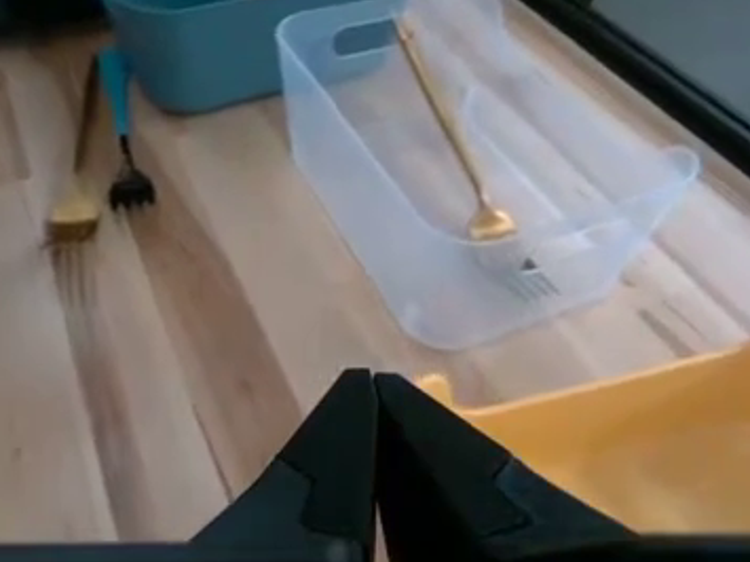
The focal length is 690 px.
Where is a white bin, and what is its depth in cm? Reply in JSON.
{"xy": [586, 182], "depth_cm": 41.7}
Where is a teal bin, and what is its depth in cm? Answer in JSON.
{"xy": [191, 32], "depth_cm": 40.3}
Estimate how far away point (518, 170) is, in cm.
42.5
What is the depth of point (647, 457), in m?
0.290
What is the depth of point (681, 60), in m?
2.156
